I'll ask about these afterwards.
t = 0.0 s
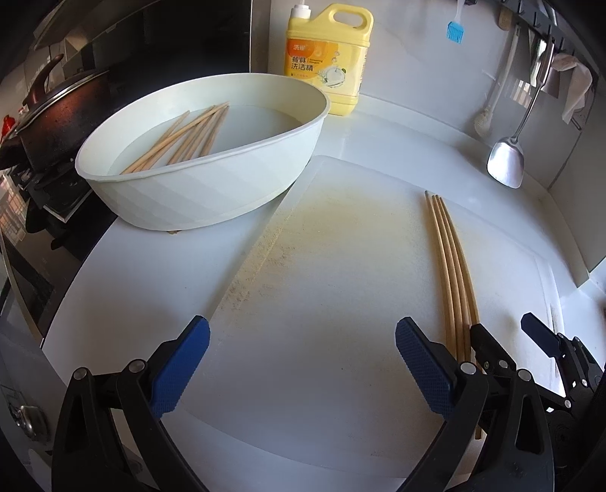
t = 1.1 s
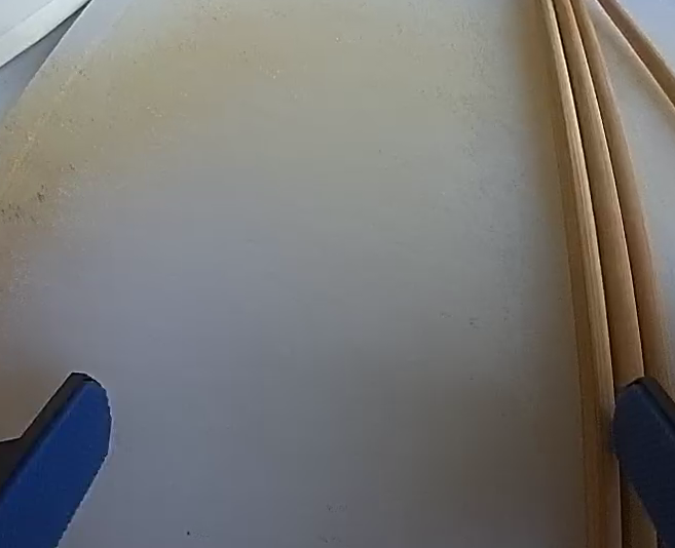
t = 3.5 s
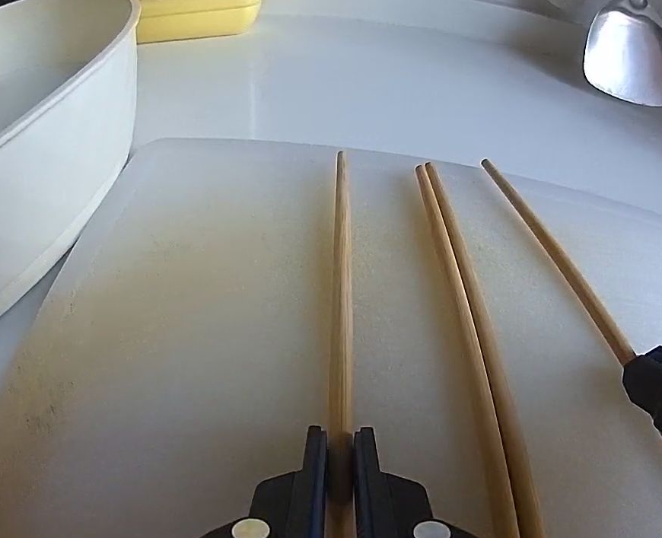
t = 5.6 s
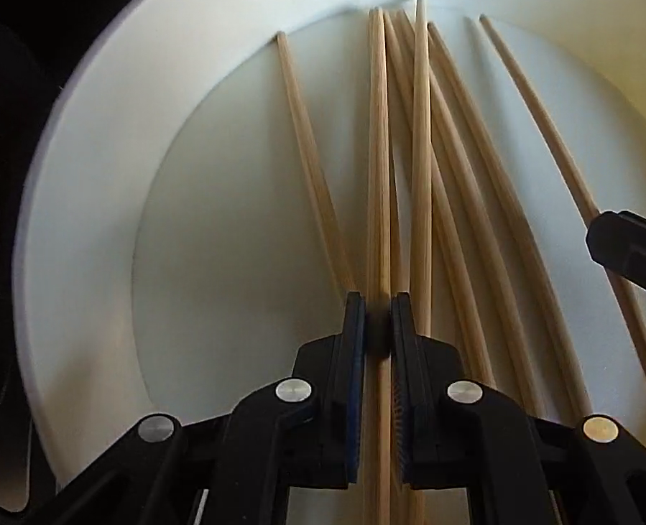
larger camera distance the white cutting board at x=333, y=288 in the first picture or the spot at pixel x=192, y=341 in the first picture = The white cutting board at x=333, y=288 in the first picture.
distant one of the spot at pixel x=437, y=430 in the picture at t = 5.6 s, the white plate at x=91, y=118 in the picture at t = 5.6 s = The white plate at x=91, y=118 in the picture at t = 5.6 s.
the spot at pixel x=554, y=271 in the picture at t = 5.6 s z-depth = 155 mm.
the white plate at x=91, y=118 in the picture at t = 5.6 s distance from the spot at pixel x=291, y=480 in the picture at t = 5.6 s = 107 mm.
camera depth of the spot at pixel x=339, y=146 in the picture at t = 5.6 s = 163 mm.
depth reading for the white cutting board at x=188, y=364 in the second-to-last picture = 144 mm.
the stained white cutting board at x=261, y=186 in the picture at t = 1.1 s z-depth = 148 mm.
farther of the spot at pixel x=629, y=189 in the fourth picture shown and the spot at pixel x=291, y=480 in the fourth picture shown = The spot at pixel x=629, y=189 in the fourth picture shown.
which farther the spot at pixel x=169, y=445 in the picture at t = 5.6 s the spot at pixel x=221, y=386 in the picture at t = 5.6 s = The spot at pixel x=221, y=386 in the picture at t = 5.6 s.
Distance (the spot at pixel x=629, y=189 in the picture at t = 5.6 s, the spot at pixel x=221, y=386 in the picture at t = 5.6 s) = 193 mm.
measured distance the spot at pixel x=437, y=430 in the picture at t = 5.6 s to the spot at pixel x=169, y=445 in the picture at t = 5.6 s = 47 mm.
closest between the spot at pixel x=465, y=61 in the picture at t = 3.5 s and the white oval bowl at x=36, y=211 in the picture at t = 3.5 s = The white oval bowl at x=36, y=211 in the picture at t = 3.5 s.
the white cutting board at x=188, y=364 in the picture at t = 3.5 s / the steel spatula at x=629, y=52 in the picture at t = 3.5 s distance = 410 mm.
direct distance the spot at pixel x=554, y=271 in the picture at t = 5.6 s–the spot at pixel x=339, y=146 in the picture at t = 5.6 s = 97 mm.
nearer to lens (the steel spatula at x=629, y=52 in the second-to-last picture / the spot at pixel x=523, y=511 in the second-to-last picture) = The spot at pixel x=523, y=511 in the second-to-last picture.
